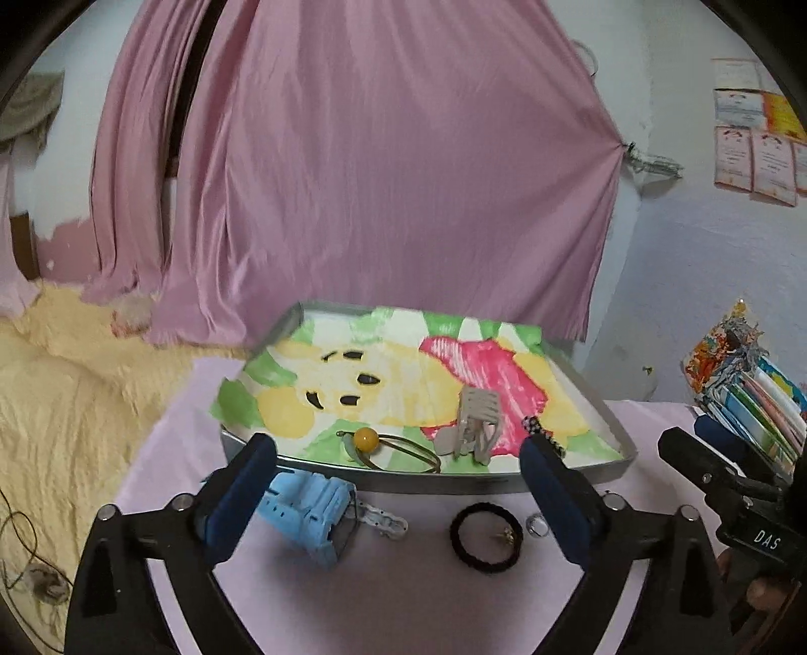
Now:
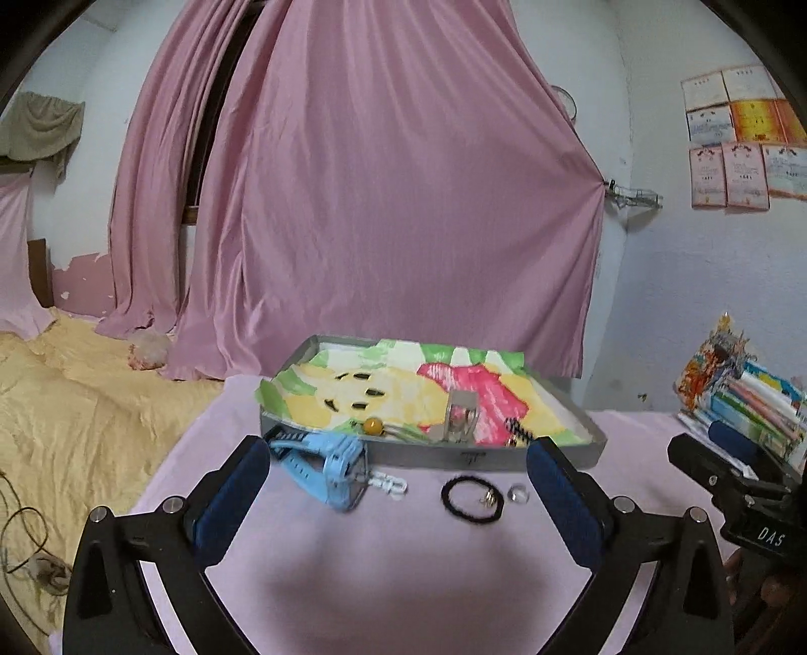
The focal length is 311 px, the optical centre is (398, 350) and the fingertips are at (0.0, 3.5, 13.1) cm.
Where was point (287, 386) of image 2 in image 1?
[260, 378]
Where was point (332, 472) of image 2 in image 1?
[311, 537]
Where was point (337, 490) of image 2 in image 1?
[320, 553]
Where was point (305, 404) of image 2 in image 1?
[282, 399]
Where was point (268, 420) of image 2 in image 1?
[231, 442]
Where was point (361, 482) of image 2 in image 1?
[351, 520]
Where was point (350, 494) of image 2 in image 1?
[336, 545]
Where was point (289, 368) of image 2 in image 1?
[264, 351]
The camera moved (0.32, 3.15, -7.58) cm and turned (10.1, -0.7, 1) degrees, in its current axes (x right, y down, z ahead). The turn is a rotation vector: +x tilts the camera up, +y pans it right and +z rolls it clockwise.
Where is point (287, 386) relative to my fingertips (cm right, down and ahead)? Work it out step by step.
In image 1: (260, 378)
Lens distortion: small
With the camera's turn undone = (260, 378) rotated by (-10.1, 0.7, -1) degrees = (261, 437)
Shift in y = 437 - 386 = 51 px
Pixels from centre = 437 - 350 = 87 px
Depth = (focal length * move down - pixels from centre * move ahead) / shift = (311 * 3.15 - 87 * (-7.58)) / 51 = (979.65 - (-659.46)) / 51 = 1639.11 / 51 = 32.1 cm
Right of the camera ~ -12.0 cm
Down from the camera ~ 3.9 cm
From the fingertips = (right, down, depth) - fingertips = (-12.0, 3.9, 32.1) - (0.0, 3.5, 13.1) = (-12.0, 0.4, 19.0) cm
Is that point where the fingertips would close? no
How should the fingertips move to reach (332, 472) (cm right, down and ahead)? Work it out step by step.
In image 1: (311, 537)
Lens distortion: too large to triangulate
Estimated depth ~ 18.0 cm
Right of the camera ~ -4.1 cm
Down from the camera ~ 7.6 cm
From the fingertips = (right, down, depth) - fingertips = (-4.1, 7.6, 18.0) - (0.0, 3.5, 13.1) = (-4.1, 4.1, 4.9) cm
Is that point where the fingertips would close? no
